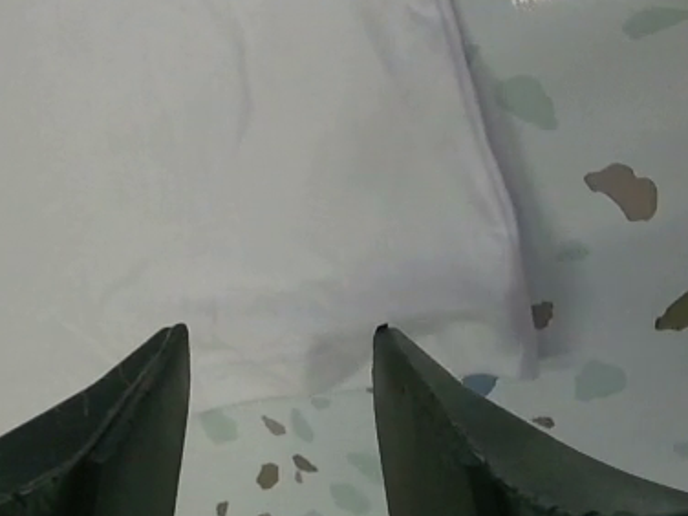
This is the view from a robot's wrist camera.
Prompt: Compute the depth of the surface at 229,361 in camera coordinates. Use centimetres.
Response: 27.3 centimetres.

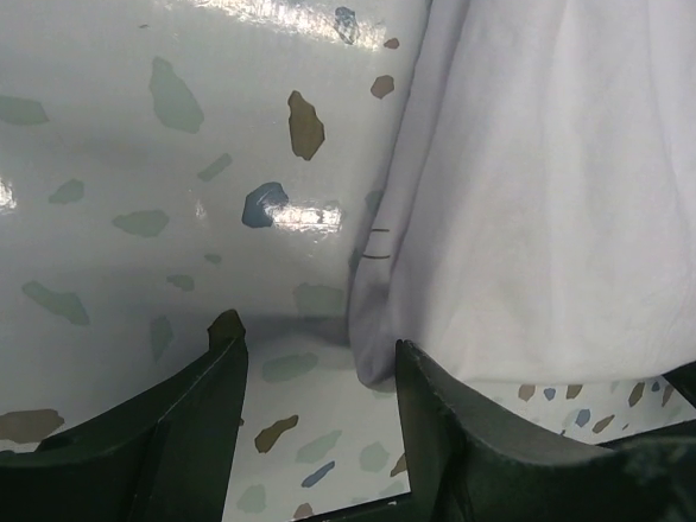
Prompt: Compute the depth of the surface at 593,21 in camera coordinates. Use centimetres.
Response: 15.0 centimetres.

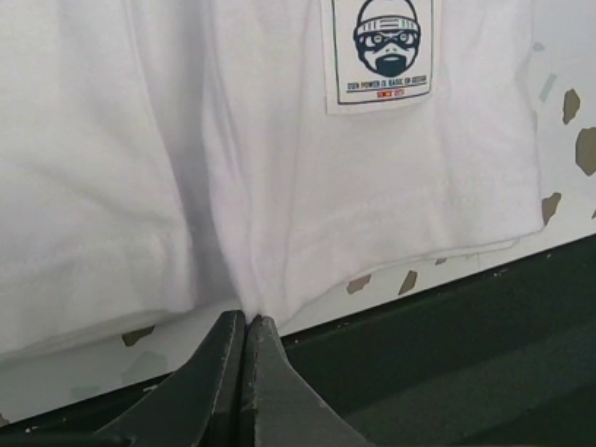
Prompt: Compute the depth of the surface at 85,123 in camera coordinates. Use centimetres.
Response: 15.0 centimetres.

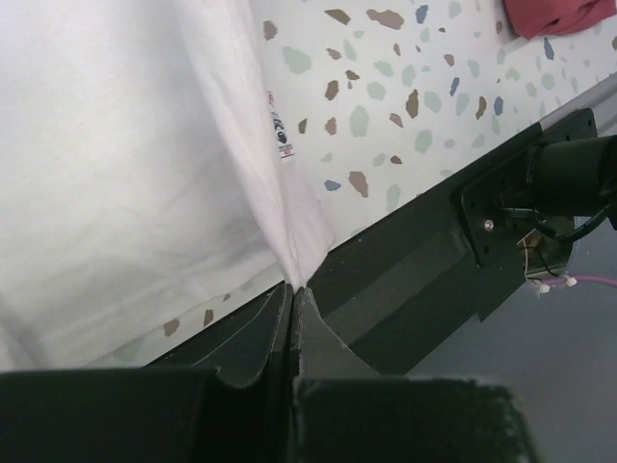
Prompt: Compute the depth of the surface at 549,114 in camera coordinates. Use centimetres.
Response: 34.9 centimetres.

